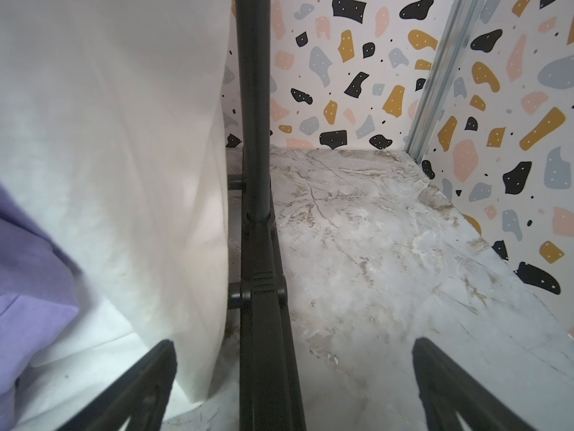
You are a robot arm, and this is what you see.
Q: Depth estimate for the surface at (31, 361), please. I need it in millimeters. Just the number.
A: 153
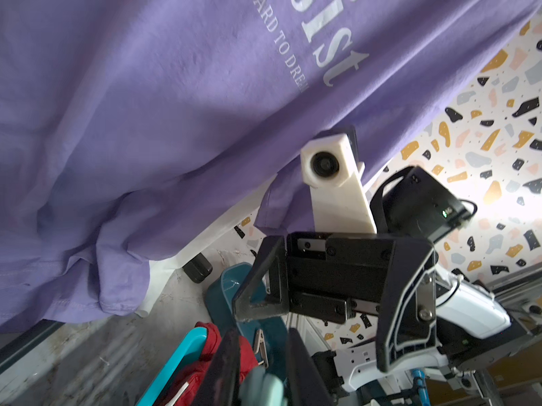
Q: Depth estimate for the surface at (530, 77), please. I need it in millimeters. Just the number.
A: 590
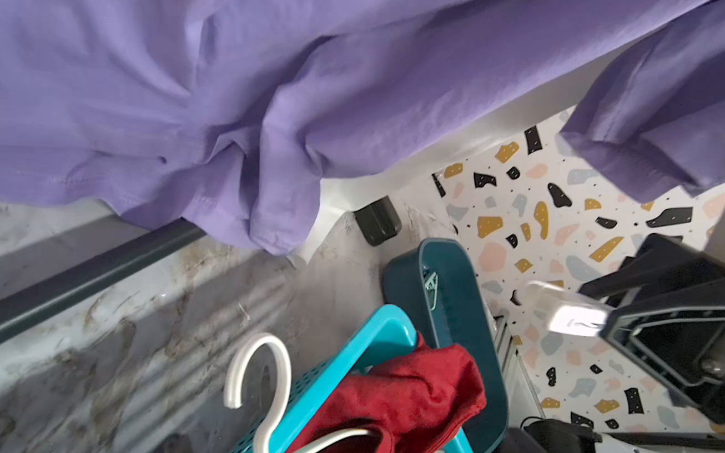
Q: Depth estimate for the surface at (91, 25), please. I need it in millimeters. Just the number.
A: 204
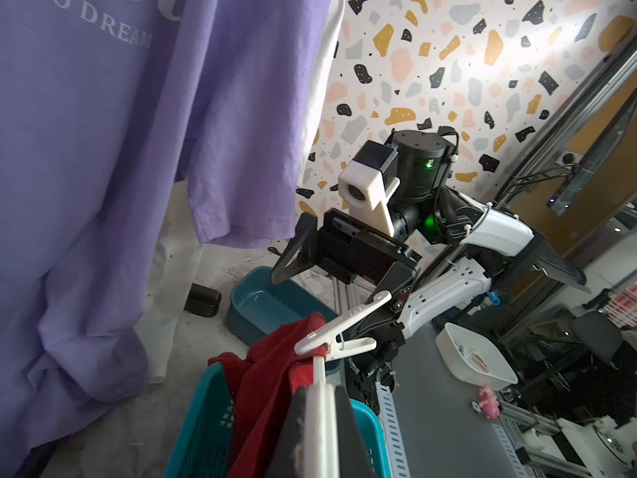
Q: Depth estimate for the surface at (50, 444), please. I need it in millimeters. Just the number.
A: 273
